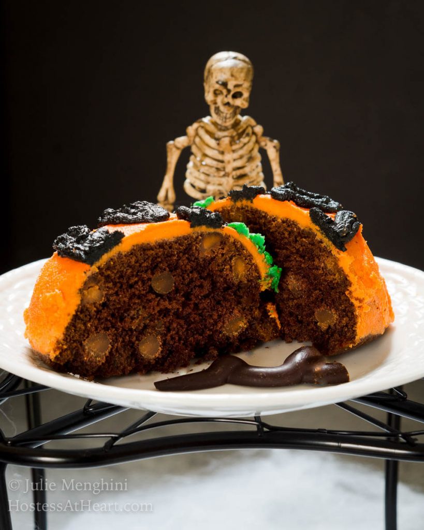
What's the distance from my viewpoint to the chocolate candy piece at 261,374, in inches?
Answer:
About 12.9 in.
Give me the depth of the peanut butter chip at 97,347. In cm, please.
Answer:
Somewhere near 33.4 cm.
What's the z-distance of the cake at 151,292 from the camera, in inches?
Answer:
Roughly 13.5 in from the viewpoint.
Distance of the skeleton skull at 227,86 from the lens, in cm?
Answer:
The skeleton skull at 227,86 sits about 50.3 cm away.
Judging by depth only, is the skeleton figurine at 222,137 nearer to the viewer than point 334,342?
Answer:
No.
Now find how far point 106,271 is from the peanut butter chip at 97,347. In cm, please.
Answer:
Roughly 2.6 cm.
